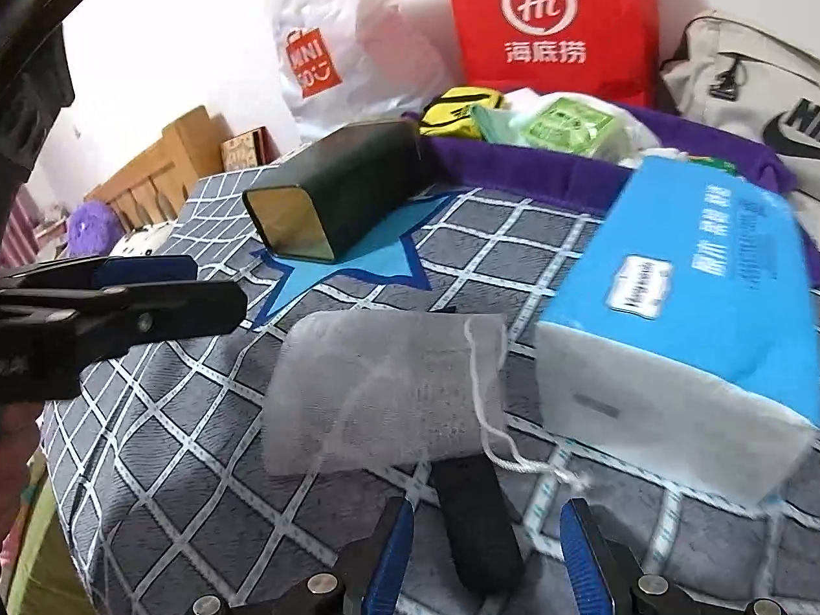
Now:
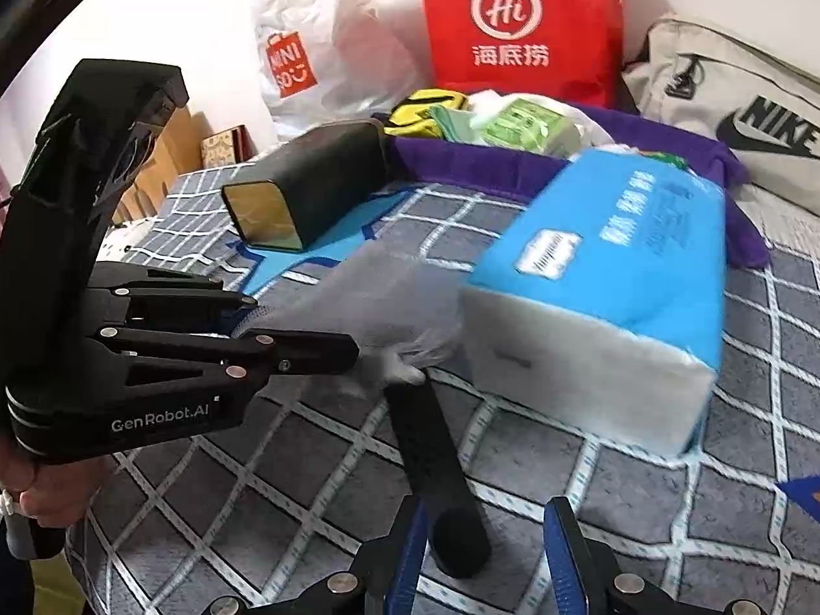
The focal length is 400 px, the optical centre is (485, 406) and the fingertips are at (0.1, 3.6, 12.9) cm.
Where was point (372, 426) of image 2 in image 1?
[426, 471]
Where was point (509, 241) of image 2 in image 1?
[591, 268]
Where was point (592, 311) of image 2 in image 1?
[697, 360]
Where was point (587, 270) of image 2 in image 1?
[685, 307]
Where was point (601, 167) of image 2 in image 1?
[669, 178]
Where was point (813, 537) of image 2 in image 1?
out of view
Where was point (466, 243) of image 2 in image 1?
[519, 258]
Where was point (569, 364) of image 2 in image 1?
[662, 414]
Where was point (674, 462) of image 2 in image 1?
[753, 511]
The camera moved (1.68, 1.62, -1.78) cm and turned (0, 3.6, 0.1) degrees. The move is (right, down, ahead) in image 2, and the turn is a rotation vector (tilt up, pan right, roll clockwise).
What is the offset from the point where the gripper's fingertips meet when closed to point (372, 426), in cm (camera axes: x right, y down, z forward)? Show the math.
In image 1: (426, 471)
Lens distortion: small
Corrected for the turn = (426, 471) rotated by (0, -3.6, -0.1) degrees = (400, 472)
Parallax in y = 472 - 426 = 46 px
Pixels from centre = 472 - 406 = 66 px
Depth = (focal length * move down - pixels from centre * move ahead) / parallax = (400 * 1.62 - 66 * (-1.78)) / 46 = (648 - (-117.48)) / 46 = 765.48 / 46 = 16.6 cm
Right of the camera = (x - centre x) * depth / focal length = (372 - 485) * 16.6 / 400 = -4.7 cm
Down from the camera = (y - centre y) * depth / focal length = (426 - 406) * 16.6 / 400 = 0.8 cm
From the fingertips = (right, down, depth) - fingertips = (-4.7, 0.8, 16.6) - (0.1, 3.6, 12.9) = (-4.8, -2.8, 3.7) cm
Between the fingers? no
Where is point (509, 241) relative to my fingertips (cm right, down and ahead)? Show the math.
In image 1: (591, 268)
Lens distortion: too large to triangulate
Depth by eye ≈ 13.6 cm
Right of the camera ≈ 0.9 cm
Down from the camera ≈ -6.0 cm
From the fingertips = (right, down, depth) - fingertips = (0.9, -6.0, 13.6) - (0.1, 3.6, 12.9) = (0.8, -9.6, 0.7) cm
Between the fingers? no
